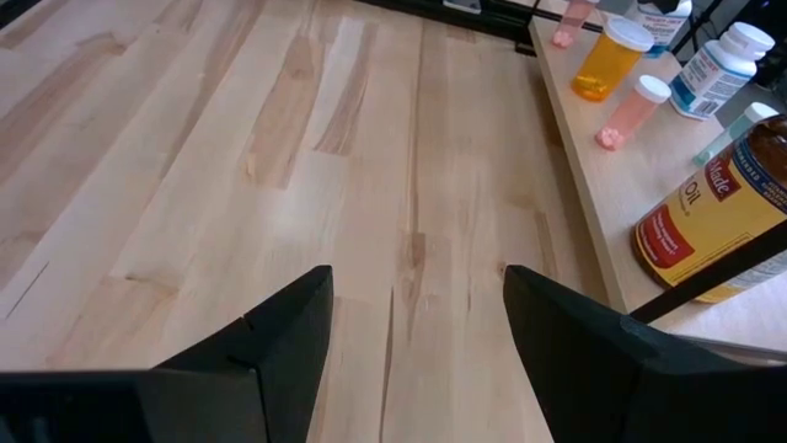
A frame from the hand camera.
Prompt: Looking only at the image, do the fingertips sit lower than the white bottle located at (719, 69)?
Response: Yes

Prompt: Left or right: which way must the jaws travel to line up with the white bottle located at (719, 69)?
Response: Right

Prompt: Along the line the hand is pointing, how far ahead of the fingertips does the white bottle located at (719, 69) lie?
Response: About 0.308 m

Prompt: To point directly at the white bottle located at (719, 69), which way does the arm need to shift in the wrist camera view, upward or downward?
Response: Up

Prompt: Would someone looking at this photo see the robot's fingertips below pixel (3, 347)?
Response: No

